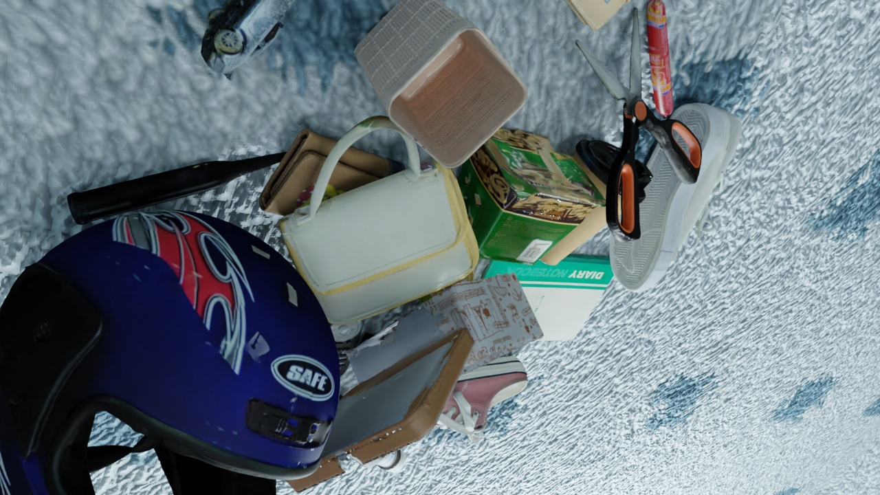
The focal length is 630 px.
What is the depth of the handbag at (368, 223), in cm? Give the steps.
Edge pixels: (356, 125), (431, 294)
Actual size across the view ≈ 16.4 cm
Apparent size = √((431 - 356)² + (294 - 125)²) = 185 px
Distance from the camera = focal length · actual size / apparent size = 630 · 16.4 / 185 = 55.8 cm
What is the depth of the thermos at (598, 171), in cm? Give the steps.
Edge pixels: (594, 139), (554, 265)
Actual size across the view ≈ 14.6 cm
Apparent size = √((594 - 554)² + (265 - 139)²) = 132 px
Distance from the camera = focal length · actual size / apparent size = 630 · 14.6 / 132 = 69.7 cm
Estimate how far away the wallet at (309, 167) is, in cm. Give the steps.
Edge pixels: (262, 210), (391, 159)
Actual size across the view ≈ 12.8 cm
Apparent size = √((391 - 262)² + (210 - 159)²) = 139 px
Distance from the camera = focal length · actual size / apparent size = 630 · 12.8 / 139 = 58.0 cm
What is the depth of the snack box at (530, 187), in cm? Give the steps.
Edge pixels: (480, 254), (577, 163)
Actual size across the view ≈ 13.5 cm
Apparent size = √((577 - 480)² + (254 - 163)²) = 133 px
Distance from the camera = focal length · actual size / apparent size = 630 · 13.5 / 133 = 63.9 cm
